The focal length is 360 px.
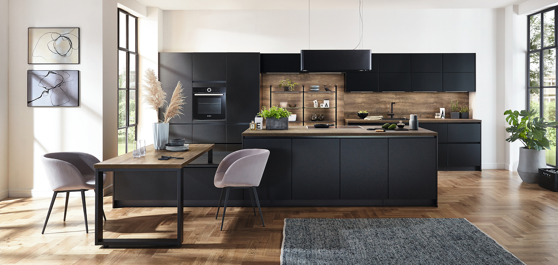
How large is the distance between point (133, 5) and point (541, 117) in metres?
7.32

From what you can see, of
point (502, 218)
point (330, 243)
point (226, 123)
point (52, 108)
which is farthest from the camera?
point (226, 123)

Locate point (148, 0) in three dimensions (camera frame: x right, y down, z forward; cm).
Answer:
(-228, -231, 638)

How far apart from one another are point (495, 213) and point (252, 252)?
116 inches

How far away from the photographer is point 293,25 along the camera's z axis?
714cm

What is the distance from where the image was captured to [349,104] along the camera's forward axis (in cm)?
744

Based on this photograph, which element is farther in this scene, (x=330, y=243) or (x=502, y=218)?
(x=502, y=218)

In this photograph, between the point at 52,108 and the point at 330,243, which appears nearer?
the point at 330,243

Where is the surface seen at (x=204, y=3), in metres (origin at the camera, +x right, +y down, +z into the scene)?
(-1.35, -2.33, 6.55)

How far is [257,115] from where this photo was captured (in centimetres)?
501

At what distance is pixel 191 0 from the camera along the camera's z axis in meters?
6.39

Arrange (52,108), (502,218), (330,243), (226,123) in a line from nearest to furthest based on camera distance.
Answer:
(330,243)
(502,218)
(52,108)
(226,123)

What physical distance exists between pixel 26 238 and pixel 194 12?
5.01 m

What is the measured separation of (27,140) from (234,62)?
337 cm

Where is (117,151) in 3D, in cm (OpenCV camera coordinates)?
(-250, 29, 565)

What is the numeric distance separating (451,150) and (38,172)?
269 inches

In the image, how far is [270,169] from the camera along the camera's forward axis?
450 centimetres

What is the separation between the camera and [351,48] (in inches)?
284

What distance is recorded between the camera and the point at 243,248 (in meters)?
3.22

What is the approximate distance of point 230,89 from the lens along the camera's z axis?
21.7ft

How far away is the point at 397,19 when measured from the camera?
7.15 meters

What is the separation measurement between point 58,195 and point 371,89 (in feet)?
18.1
